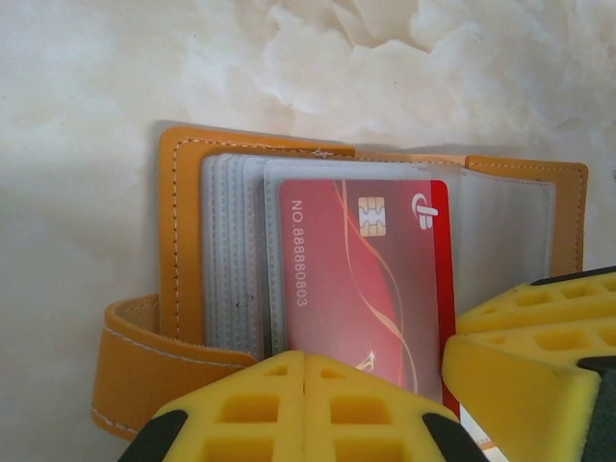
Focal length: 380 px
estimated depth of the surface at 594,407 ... 7.6 cm.
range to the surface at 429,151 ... 13.8 cm.
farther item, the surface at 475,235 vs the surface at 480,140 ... The surface at 480,140.
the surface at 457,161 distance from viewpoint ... 13.2 cm.
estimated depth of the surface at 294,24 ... 11.5 cm.
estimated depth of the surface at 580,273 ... 12.2 cm.
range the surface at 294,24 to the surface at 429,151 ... 6.4 cm.
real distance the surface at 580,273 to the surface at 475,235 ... 3.5 cm.
